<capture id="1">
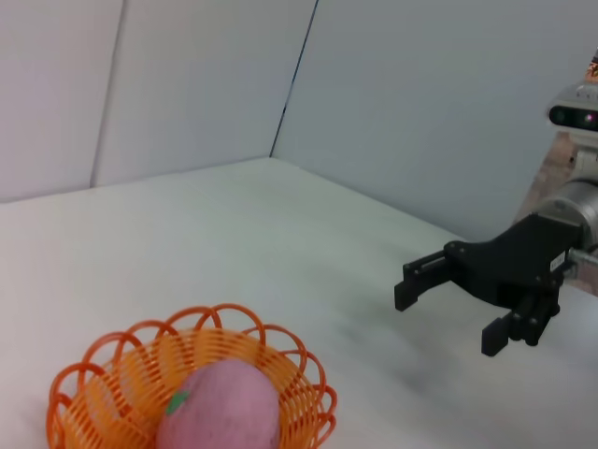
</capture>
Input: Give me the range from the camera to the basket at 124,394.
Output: 30.3cm
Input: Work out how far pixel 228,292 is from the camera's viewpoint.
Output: 51.1cm
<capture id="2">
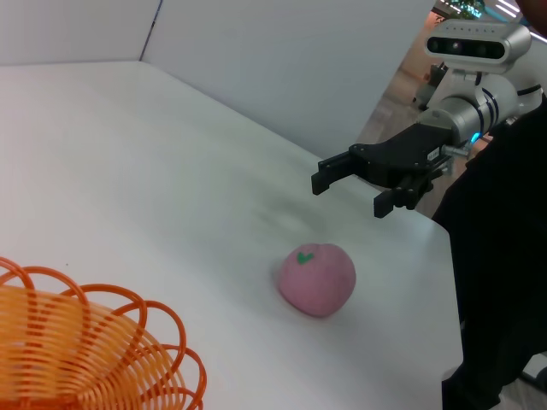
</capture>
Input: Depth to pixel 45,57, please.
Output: 70.1cm
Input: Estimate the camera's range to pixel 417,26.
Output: 84.6cm
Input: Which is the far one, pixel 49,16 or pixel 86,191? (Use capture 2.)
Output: Pixel 49,16
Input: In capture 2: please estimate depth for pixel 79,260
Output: 38.8cm
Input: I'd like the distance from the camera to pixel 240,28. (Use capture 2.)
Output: 90.4cm
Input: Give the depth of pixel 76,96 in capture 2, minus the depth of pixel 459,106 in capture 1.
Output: -21.9cm
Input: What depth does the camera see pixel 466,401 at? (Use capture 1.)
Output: 46.6cm
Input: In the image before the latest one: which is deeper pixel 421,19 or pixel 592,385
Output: Pixel 421,19
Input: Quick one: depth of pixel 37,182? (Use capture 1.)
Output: 56.1cm
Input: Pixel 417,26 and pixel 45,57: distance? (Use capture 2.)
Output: 56.3cm
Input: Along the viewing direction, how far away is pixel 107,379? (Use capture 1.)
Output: 29.4cm
